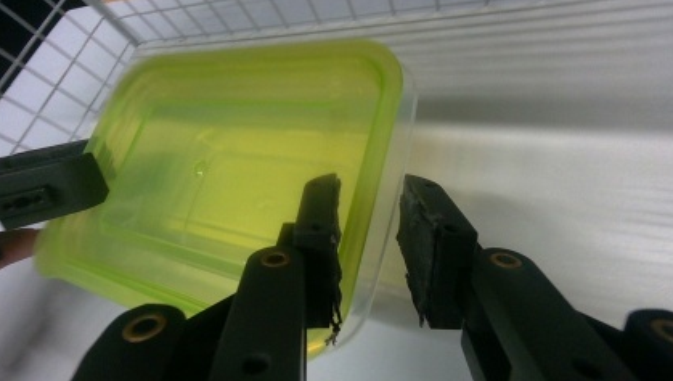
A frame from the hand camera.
Given the point at <262, 283> and the point at <122, 121>, the farther one from the lens is the point at <122, 121>.
Looking at the point at <627, 224> and the point at <208, 235>, the camera sits closer to the point at <627, 224>.
Between the point at <45, 188> and the point at <171, 359>, the nearer to the camera turns out to be the point at <171, 359>.
From the lens, the point at <633, 196> is about 4.8 inches away.
